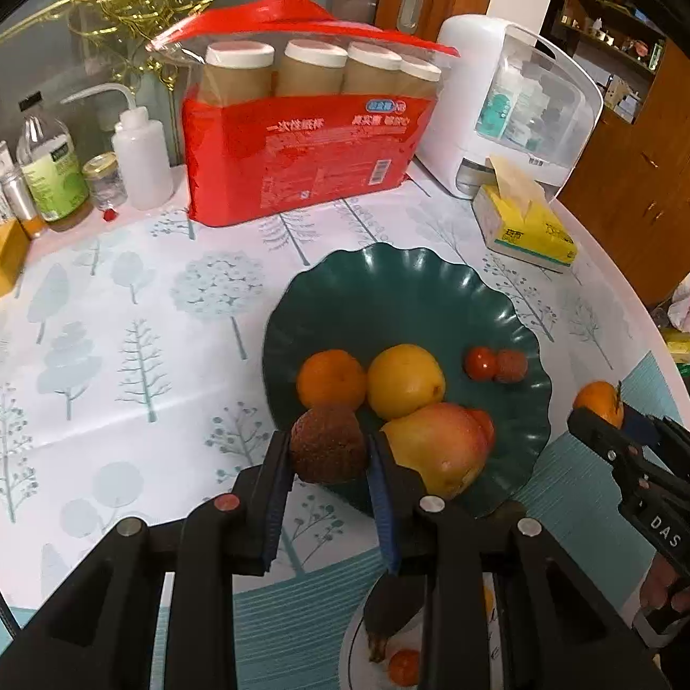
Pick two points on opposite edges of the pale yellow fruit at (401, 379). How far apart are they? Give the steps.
Real size ≈ 5.0 cm
Edges: (367, 394), (438, 364)
Size in the image = √((438 − 367)² + (394 − 364)²) = 77 px
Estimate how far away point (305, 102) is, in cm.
21.1
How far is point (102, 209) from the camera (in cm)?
31.9
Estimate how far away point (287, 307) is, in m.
0.242
